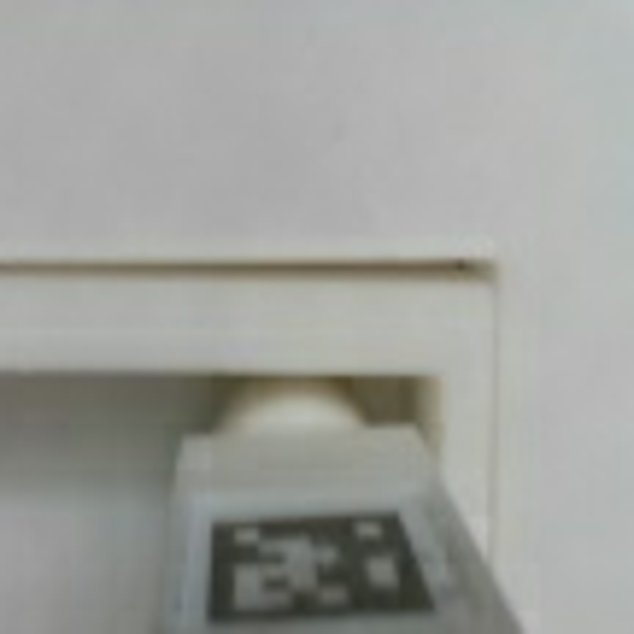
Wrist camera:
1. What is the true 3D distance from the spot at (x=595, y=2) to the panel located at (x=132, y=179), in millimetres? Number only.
58
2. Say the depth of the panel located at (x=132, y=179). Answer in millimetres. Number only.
115
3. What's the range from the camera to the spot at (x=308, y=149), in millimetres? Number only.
115
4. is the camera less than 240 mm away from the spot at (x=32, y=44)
yep
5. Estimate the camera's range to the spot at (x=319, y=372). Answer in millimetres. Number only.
118
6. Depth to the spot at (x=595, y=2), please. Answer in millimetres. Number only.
115
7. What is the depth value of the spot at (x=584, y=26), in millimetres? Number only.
115
